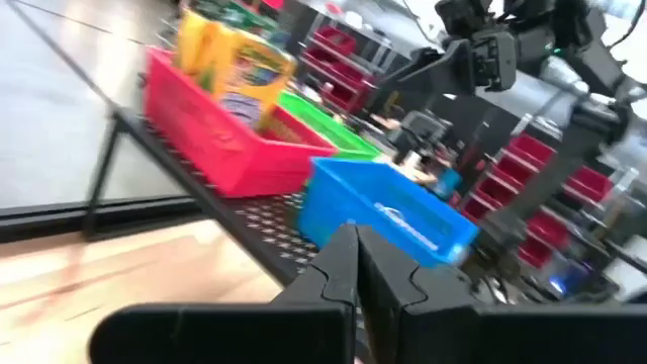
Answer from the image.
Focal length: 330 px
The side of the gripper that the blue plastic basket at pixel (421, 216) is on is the right.
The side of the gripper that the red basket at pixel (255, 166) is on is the left.
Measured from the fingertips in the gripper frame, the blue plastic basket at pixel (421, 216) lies 8.5 cm to the right, 8.8 cm down and 20.4 cm forward.
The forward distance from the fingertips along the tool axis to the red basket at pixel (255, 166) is 11.8 cm.
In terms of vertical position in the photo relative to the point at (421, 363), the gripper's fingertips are further up.
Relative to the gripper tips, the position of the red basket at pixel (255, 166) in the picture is higher.
